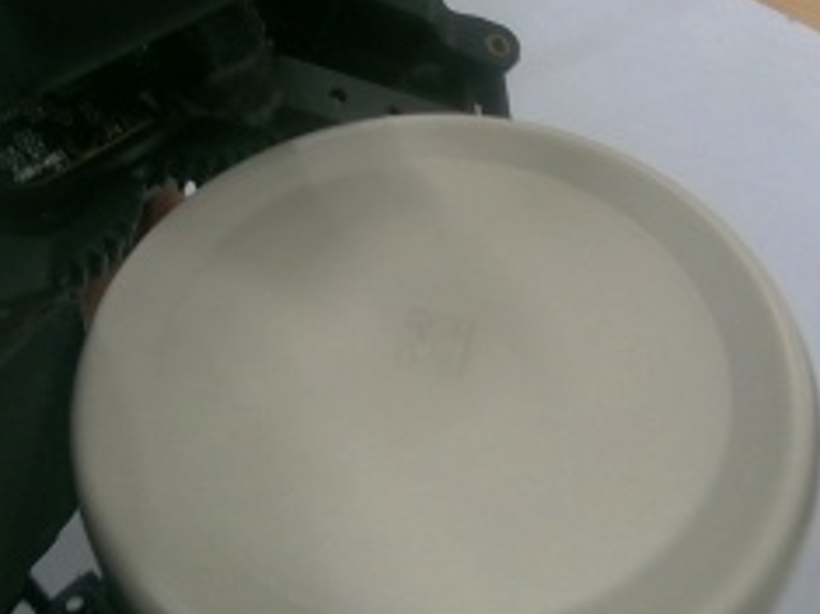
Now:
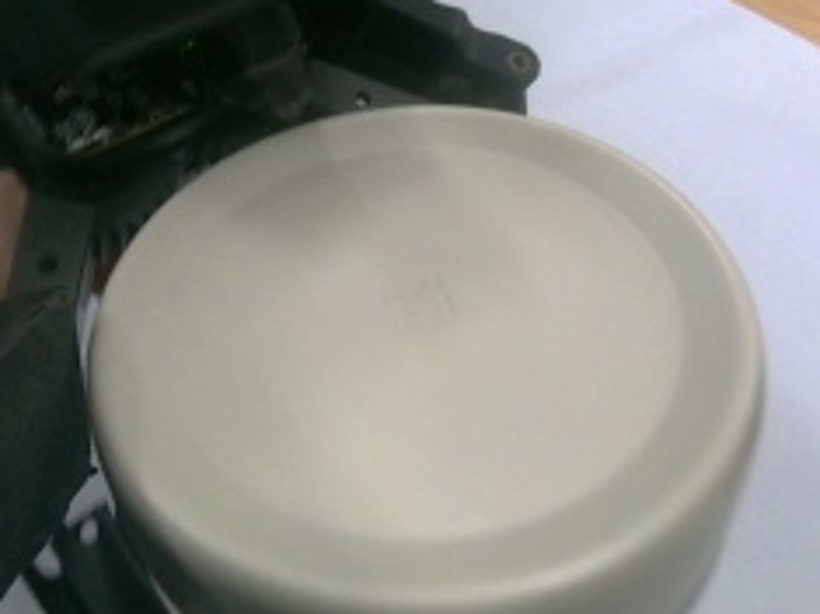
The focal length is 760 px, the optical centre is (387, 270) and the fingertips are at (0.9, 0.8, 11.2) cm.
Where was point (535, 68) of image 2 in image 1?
[515, 50]
